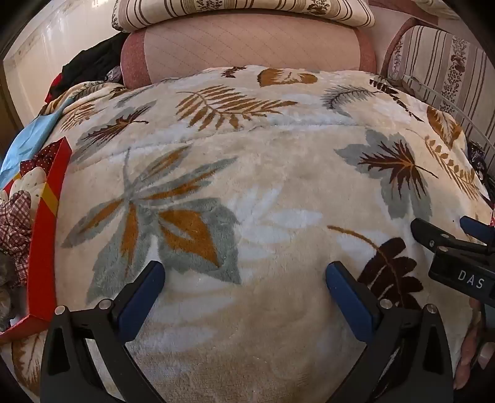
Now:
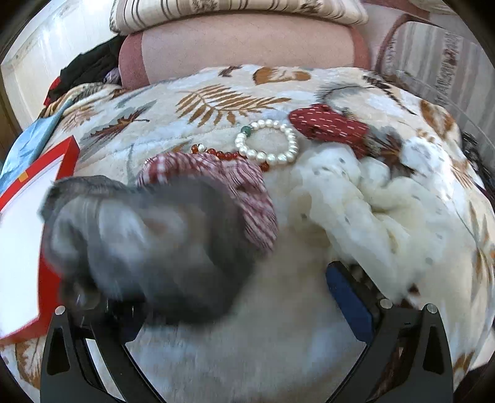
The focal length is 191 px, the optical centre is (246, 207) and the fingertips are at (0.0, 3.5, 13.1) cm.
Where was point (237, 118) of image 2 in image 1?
[240, 122]
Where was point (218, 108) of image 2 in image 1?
[221, 110]
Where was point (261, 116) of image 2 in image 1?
[266, 120]
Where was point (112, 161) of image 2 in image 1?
[107, 164]
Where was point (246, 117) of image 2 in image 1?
[250, 121]
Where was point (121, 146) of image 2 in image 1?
[118, 149]
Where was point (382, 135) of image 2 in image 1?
[390, 144]
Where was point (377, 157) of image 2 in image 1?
[385, 167]
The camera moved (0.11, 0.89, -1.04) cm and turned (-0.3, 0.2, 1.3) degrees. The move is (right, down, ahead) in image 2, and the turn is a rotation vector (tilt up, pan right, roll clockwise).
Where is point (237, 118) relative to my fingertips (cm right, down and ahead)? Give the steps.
Same point in image 1: (240, 122)
Lens distortion: small
With the camera's turn undone = (240, 122) rotated by (0.3, -0.2, -1.3) degrees = (237, 121)
Parallax in y = 121 − 118 = 3 px, too small to triangulate
Depth by eye ≈ 20.6 cm
Right of the camera ≈ -1.1 cm
Down from the camera ≈ -10.5 cm
From the fingertips = (right, down, depth) − fingertips = (-1.1, -10.5, 20.6) − (0.0, 3.5, 13.1) = (-1.1, -14.0, 7.5) cm
Is that point where the fingertips would close? no
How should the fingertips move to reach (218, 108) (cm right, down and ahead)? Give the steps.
Same point in image 1: (221, 110)
Lens distortion: too large to triangulate
Depth by eye ≈ 22.5 cm
Right of the camera ≈ -3.6 cm
Down from the camera ≈ -13.1 cm
From the fingertips = (right, down, depth) − fingertips = (-3.6, -13.1, 22.5) − (0.0, 3.5, 13.1) = (-3.6, -16.6, 9.4) cm
Is that point where the fingertips would close? no
